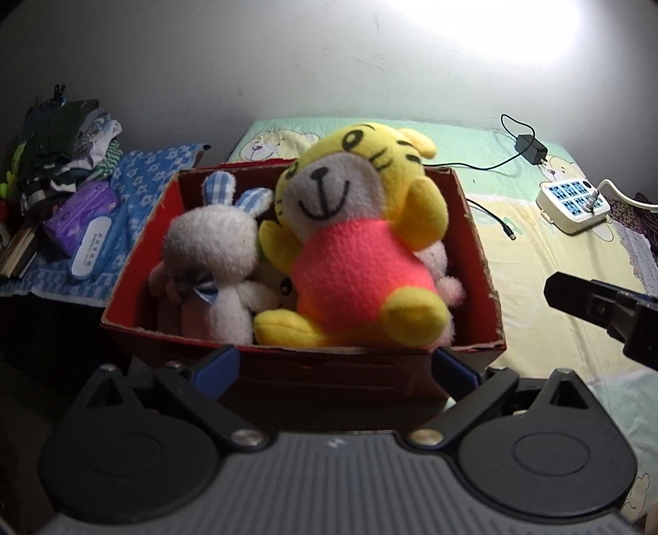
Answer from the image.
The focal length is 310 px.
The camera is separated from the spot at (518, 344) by 29.6 centimetres.
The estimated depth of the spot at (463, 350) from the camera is 16.9 centimetres.
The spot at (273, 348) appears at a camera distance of 17.2 centimetres.
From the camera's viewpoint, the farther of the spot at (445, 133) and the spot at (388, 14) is the spot at (445, 133).
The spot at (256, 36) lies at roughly 46.2 centimetres from the camera.
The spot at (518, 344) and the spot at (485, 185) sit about 28.9 centimetres from each other.
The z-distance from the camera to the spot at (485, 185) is 46.5 centimetres.
